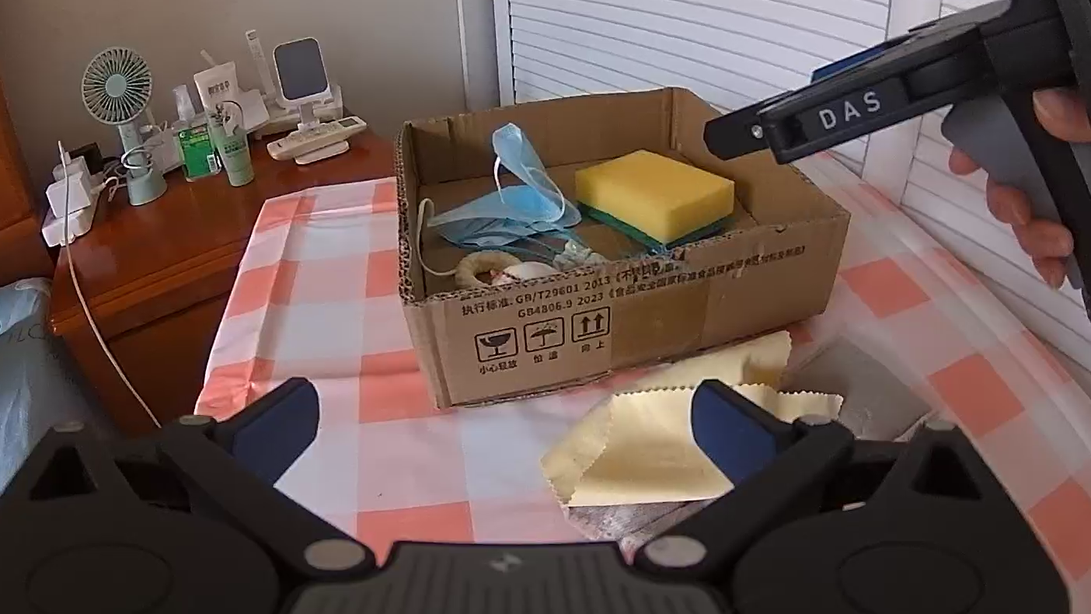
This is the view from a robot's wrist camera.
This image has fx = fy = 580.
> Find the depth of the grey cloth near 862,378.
27.1 cm
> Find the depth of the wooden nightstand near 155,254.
56.0 cm
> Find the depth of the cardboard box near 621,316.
28.6 cm
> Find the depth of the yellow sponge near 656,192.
37.3 cm
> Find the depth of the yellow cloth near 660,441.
24.6 cm
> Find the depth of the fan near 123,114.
61.8 cm
